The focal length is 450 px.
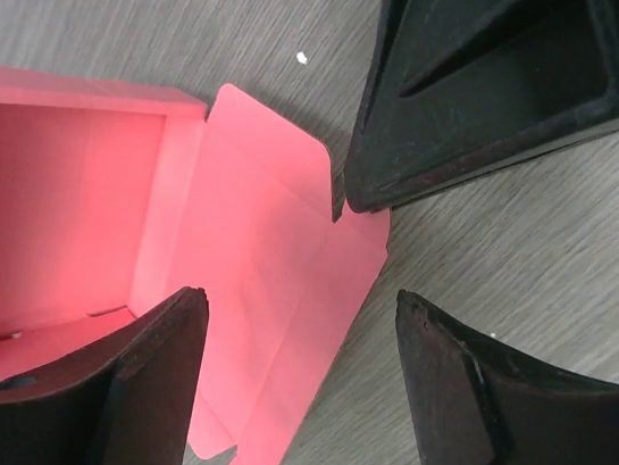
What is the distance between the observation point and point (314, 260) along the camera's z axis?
0.619ft

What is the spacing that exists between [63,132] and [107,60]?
0.271ft

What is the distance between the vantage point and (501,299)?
0.548 ft

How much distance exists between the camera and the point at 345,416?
0.203 m

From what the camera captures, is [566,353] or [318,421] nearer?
[566,353]

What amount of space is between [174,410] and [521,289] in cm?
12.7

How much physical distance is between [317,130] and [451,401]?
12.5 centimetres

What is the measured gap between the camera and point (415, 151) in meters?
0.098

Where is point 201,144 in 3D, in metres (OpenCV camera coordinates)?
(-0.049, -0.039, 0.203)

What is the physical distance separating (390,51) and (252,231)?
0.115 metres

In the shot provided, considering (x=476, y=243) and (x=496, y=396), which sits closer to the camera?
(x=496, y=396)

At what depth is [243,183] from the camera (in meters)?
0.198

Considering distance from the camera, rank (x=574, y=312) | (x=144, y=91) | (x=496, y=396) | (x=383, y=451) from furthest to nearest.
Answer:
(x=383, y=451) > (x=144, y=91) > (x=574, y=312) > (x=496, y=396)

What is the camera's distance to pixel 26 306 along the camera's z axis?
0.192m

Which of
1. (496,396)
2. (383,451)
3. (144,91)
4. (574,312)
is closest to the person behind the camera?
(496,396)

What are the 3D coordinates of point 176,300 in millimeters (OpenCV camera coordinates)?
(-40, 21, 133)

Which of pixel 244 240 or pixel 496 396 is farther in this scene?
pixel 244 240

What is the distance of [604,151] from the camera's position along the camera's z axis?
14.7 centimetres

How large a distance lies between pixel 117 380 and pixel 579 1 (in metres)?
0.095

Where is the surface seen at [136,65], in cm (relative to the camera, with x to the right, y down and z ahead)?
(-8.4, -8.2, 22.0)

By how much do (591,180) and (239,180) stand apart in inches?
5.33

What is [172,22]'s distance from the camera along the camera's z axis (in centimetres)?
20.7

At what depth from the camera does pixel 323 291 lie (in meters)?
0.189
